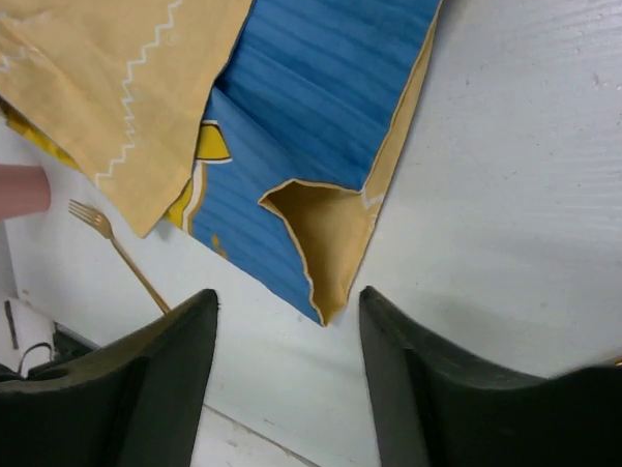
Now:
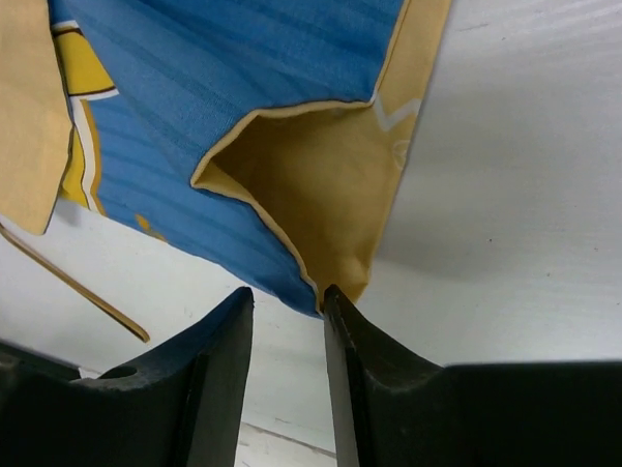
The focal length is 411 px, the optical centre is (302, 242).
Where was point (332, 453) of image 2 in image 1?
[301, 456]
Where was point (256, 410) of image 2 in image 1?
[251, 411]
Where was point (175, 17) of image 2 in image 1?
[269, 130]
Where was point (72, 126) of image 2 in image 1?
[191, 177]
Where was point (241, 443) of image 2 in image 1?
[230, 442]
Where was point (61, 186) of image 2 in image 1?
[167, 211]
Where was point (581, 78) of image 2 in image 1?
[460, 196]
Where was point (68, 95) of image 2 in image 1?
[195, 158]
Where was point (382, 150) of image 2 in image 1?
[362, 219]
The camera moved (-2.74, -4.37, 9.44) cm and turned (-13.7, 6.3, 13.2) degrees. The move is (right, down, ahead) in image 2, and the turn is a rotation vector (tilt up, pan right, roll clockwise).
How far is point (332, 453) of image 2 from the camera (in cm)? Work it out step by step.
Match in image 1: (301, 456)
Lens distortion: small
With the camera's turn undone = (301, 456) rotated by (13.7, -6.3, -13.2) degrees = (292, 344)
Parallax in y = 344 - 453 = -109 px
Pixels from centre = 344 - 242 = 102 px
Depth = (focal length × move down - pixels from centre × move ahead) / parallax = (411 × (-4.37) - 102 × 9.44) / (-109) = (-1796.07 - 962.88) / (-109) = -2758.95 / (-109) = 25.3 cm
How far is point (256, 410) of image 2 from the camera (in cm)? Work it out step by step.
Match in image 1: (251, 411)
Lens distortion: small
With the camera's turn undone = (251, 411) rotated by (13.7, -6.3, -13.2) degrees = (237, 318)
Parallax in y = 318 - 410 = -92 px
Pixels from centre = 318 - 242 = 76 px
Depth = (focal length × move down - pixels from centre × move ahead) / parallax = (411 × (-4.37) - 76 × 9.44) / (-92) = (-1796.07 - 717.44) / (-92) = -2513.51 / (-92) = 27.3 cm
